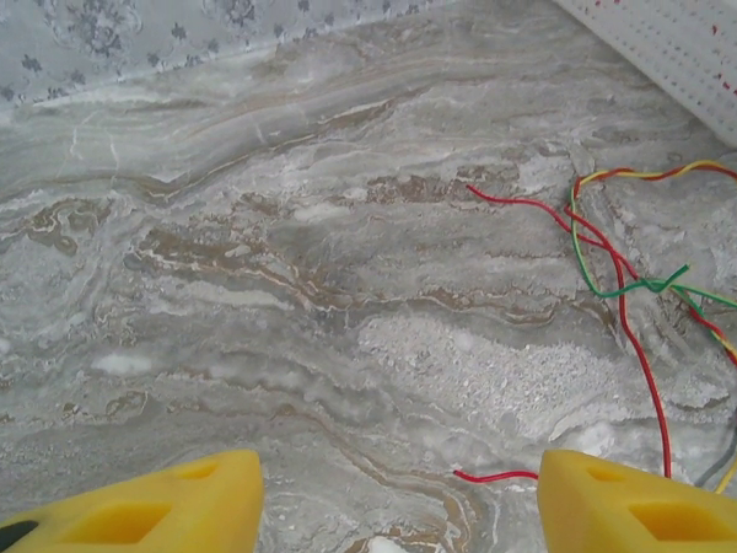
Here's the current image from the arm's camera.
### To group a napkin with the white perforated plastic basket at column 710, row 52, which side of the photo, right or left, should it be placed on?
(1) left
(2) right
2

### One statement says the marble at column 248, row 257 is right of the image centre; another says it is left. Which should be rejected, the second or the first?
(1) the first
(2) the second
1

